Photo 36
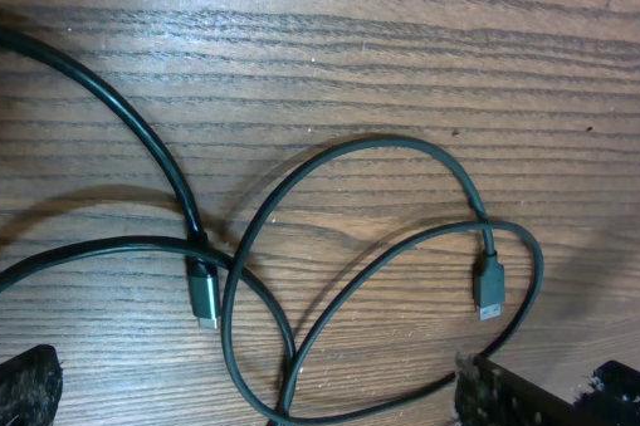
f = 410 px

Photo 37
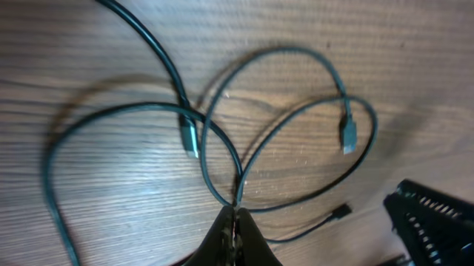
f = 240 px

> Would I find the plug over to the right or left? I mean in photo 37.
right
